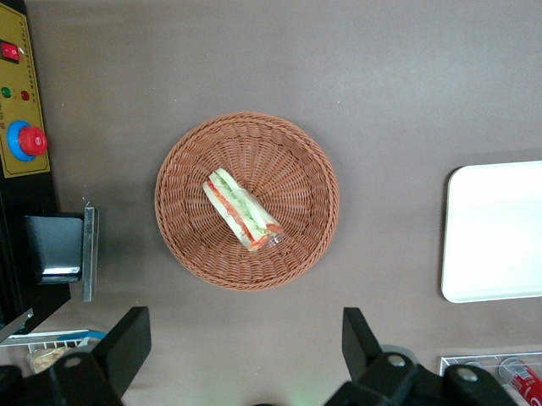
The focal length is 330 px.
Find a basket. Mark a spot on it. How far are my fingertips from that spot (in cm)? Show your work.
Where the fingertips would meet: pixel (248, 312), depth ≈ 16.3 cm
Basket: pixel (182, 228), depth ≈ 55.8 cm
Ahead = object depth − fingertip depth = 55.8 − 16.3 = 39.5 cm
Right of the fingertips ≈ -14.2 cm
Down from the fingertips ≈ -1.6 cm
Total distance = √(ahead² + right² + down²) = √(39.5² + (-14.2)² + (-1.6)²) = 42.0 cm
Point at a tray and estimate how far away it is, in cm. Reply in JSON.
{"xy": [495, 233], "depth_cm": 60.0}
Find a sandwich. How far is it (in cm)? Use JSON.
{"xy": [241, 210], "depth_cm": 48.4}
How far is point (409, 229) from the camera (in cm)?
59.9
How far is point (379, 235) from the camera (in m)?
0.600
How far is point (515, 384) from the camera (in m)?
0.633
